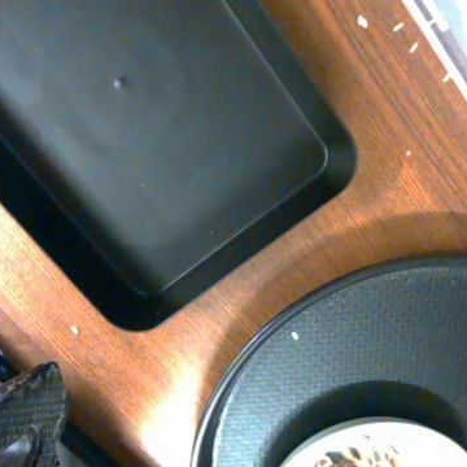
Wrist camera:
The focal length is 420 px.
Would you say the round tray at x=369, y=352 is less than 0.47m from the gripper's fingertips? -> yes
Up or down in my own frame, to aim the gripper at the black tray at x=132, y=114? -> up
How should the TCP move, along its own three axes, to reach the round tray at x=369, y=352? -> right 0.074m / down 0.153m / forward 0.182m
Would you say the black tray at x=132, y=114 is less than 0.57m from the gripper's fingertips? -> yes
